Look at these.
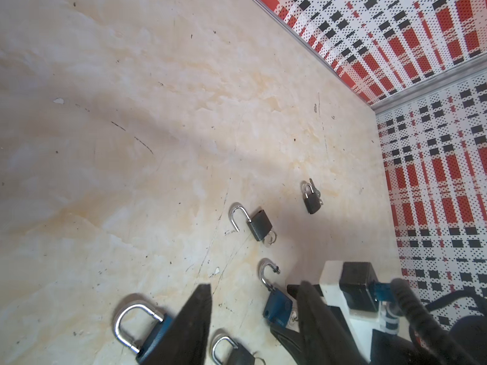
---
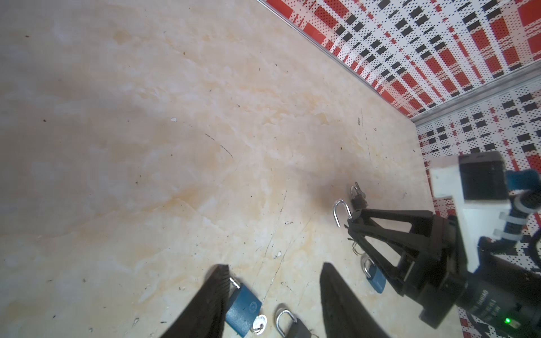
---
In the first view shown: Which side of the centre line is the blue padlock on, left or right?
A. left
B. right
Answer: A
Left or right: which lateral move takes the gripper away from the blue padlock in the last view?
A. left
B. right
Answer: A
